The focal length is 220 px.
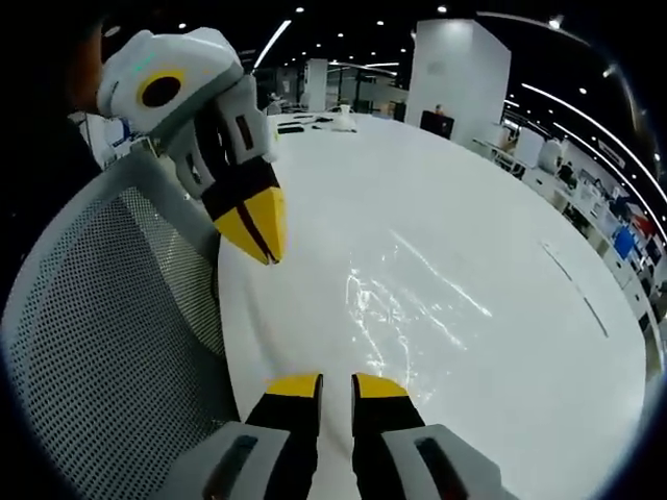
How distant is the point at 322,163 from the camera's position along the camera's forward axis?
46.3 cm

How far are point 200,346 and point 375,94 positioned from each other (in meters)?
5.89

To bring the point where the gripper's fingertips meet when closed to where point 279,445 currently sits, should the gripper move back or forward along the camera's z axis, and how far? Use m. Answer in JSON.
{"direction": "back", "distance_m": 0.080}

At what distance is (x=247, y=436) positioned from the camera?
0.160 ft

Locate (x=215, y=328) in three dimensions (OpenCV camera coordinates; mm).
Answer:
(-112, 59, 178)

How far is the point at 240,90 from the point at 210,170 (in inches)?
2.30

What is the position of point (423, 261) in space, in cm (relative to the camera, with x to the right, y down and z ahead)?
(10.7, -0.4, 25.1)

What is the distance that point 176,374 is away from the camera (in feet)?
0.38

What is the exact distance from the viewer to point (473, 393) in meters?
0.14

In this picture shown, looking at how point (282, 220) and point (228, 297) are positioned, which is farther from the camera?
point (228, 297)

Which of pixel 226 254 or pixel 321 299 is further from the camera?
pixel 226 254

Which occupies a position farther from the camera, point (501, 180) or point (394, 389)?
point (501, 180)

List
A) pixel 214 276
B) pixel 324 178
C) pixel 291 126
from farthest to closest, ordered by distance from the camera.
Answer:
pixel 291 126
pixel 324 178
pixel 214 276

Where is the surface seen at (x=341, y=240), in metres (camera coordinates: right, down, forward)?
(0.008, -0.031, 0.267)

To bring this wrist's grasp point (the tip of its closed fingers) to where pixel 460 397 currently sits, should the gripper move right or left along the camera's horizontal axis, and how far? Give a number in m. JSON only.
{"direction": "right", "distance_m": 0.094}

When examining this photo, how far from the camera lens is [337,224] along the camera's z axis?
290 millimetres

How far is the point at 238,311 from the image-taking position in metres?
0.18

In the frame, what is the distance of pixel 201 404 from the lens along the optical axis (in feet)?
0.39

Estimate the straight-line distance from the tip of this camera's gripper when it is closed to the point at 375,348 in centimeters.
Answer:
5.2

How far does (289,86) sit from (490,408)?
6165mm

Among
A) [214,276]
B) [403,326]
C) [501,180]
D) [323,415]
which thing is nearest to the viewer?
[323,415]

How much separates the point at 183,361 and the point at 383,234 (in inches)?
10.38

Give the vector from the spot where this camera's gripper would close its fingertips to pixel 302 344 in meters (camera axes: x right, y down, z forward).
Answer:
(-0.037, 0.009, 0.043)

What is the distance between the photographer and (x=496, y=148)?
1.59m

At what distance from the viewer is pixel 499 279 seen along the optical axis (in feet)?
0.79

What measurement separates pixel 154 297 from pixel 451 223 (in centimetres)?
40.3

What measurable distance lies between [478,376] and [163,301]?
0.28m
